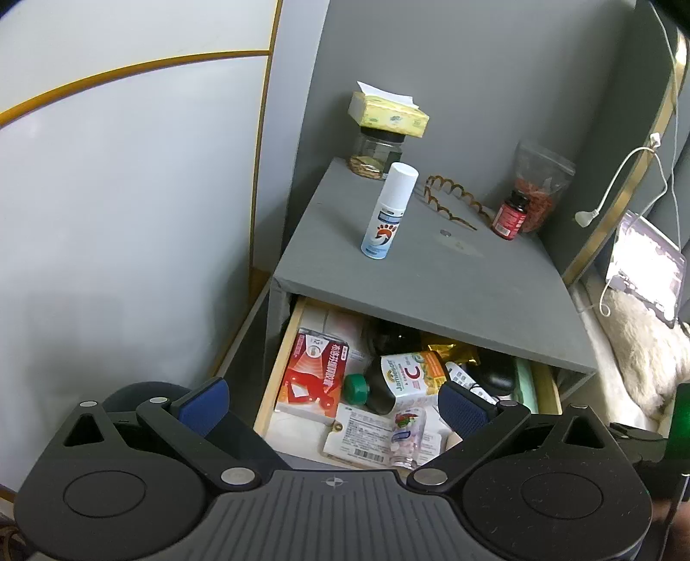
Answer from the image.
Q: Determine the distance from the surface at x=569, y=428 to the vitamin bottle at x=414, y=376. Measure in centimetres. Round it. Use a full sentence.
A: The surface at x=569, y=428 and the vitamin bottle at x=414, y=376 sit about 34 centimeters from each other.
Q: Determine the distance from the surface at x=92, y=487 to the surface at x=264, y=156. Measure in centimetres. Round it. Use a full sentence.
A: The surface at x=92, y=487 and the surface at x=264, y=156 sit about 60 centimeters from each other.
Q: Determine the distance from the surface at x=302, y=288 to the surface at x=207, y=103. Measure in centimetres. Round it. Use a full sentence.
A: The surface at x=302, y=288 and the surface at x=207, y=103 sit about 26 centimeters from each other.
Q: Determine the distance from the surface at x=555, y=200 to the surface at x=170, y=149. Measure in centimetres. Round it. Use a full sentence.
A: The surface at x=555, y=200 and the surface at x=170, y=149 sit about 68 centimeters from each other.
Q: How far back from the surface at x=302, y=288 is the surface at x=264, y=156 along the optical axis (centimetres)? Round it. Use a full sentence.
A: Subtracting the depth of the surface at x=302, y=288 from that of the surface at x=264, y=156 gives 18 centimeters.
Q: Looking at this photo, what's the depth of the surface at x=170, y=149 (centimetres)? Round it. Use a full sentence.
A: The camera sees the surface at x=170, y=149 at a depth of 28 centimeters.
